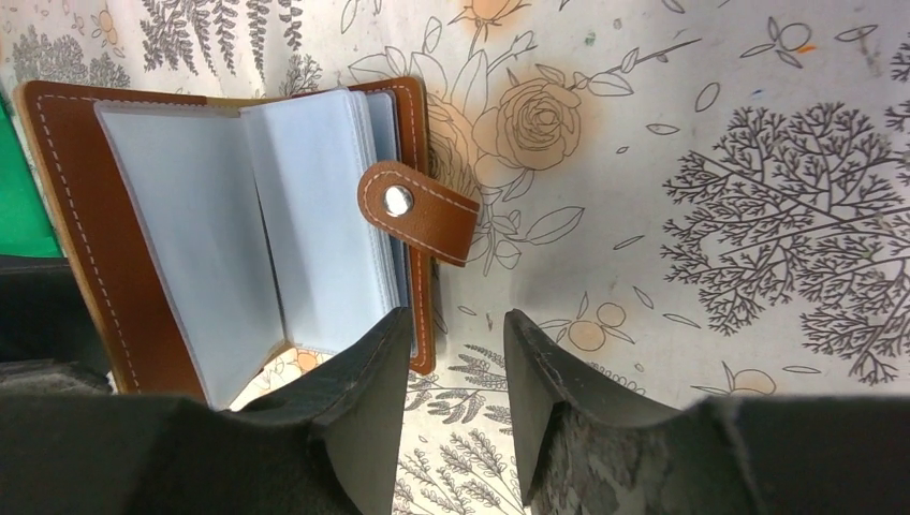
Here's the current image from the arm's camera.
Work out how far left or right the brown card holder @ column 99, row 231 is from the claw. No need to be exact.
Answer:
left 9 cm
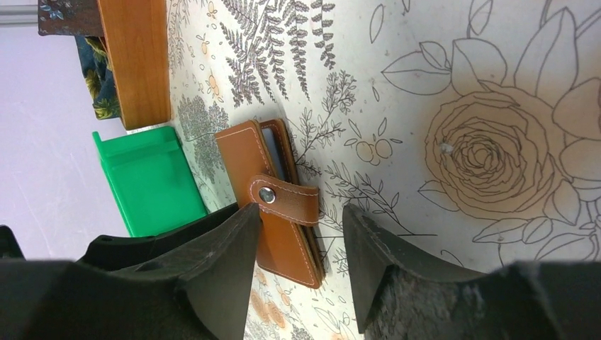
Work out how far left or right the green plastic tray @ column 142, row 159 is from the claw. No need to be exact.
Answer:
left 17 cm
